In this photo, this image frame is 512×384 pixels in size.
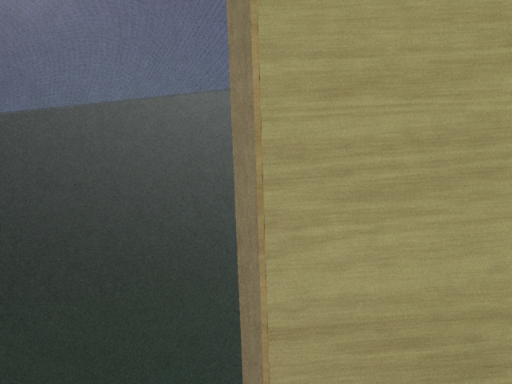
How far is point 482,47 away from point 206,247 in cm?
79.2

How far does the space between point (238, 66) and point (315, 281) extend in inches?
6.98

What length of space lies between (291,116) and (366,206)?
0.253 ft

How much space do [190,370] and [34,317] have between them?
0.277m

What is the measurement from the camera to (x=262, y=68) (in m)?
0.461

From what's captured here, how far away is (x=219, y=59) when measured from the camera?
414.4 centimetres

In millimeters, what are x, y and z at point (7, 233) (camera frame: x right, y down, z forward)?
(-348, 58, 1075)

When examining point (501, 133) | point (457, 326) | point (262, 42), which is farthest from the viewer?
point (457, 326)

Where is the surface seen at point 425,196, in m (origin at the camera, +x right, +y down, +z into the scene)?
(0.109, 0.003, 0.495)

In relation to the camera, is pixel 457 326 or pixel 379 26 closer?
pixel 379 26

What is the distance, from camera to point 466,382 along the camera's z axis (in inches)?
21.22

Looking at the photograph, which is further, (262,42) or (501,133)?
(501,133)

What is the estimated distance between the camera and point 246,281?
635 mm

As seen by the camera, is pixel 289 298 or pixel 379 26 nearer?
pixel 379 26

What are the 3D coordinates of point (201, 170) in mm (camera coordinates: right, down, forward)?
(-84, -34, 1174)

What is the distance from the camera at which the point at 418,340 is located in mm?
525

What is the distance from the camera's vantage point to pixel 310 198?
0.488 m

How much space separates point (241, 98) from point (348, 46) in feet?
0.407

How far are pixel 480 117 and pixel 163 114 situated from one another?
703mm

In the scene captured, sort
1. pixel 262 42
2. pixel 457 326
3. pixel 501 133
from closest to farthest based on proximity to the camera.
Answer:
pixel 262 42
pixel 501 133
pixel 457 326

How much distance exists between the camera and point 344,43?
18.17 inches

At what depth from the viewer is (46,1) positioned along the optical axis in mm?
3749

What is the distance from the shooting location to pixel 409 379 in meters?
0.533
